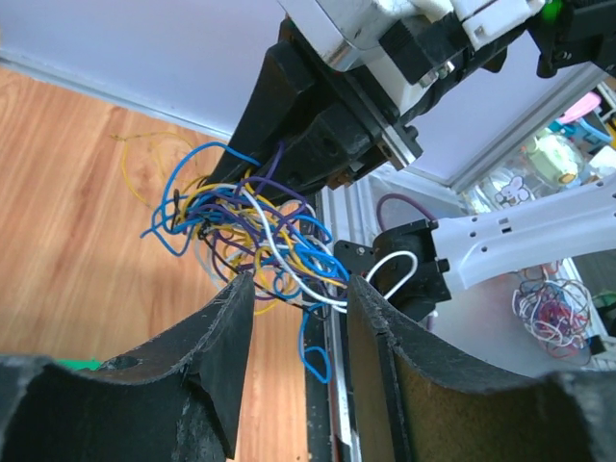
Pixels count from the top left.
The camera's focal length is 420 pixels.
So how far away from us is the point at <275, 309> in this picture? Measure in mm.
472 millimeters

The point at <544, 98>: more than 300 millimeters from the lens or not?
Yes

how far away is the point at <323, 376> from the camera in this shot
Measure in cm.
46.3 centimeters

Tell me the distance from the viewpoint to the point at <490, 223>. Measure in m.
0.396 meters

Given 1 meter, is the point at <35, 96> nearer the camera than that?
Yes

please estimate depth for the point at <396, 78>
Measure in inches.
6.0 inches

